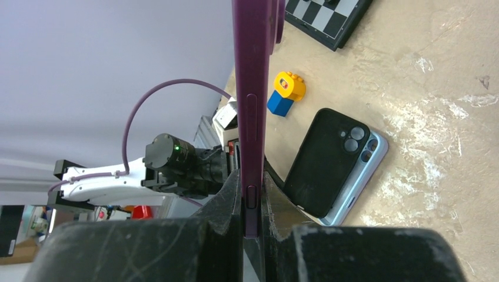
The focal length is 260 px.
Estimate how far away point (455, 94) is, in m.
0.278
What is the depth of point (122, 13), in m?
0.600
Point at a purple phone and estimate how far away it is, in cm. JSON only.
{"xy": [257, 14], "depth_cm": 5.5}
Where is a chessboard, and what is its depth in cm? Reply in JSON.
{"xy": [326, 19], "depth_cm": 42.4}
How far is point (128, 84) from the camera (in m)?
0.692
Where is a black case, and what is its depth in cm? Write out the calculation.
Position in the image: (323, 165)
Edge pixels: (299, 150), (348, 174)
Apparent size = sqrt((348 - 299)^2 + (174 - 150)^2) = 55 px
Actual size: about 8.1 cm
Distance from the camera = focal length * actual size / apparent size = 260 * 8.1 / 55 = 38.3 cm
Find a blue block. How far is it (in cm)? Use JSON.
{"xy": [279, 104], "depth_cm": 48.6}
